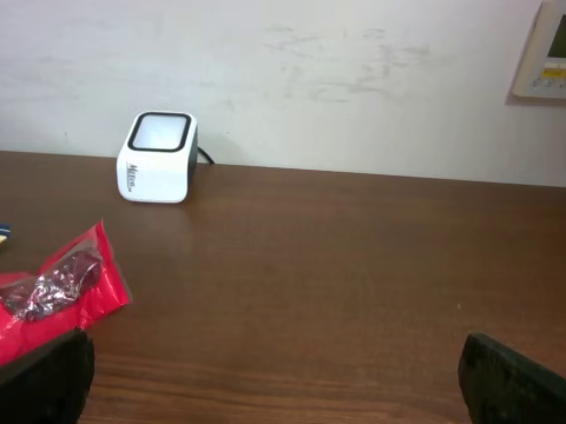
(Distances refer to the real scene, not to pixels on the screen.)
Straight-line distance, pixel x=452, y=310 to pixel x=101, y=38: 0.56m.
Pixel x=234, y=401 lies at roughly 0.27m from the camera.
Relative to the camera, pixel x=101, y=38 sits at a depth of 0.53m.
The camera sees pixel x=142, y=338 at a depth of 0.31m.
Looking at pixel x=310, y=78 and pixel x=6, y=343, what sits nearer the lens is pixel x=6, y=343.
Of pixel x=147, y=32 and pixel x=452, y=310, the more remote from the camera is pixel x=147, y=32.
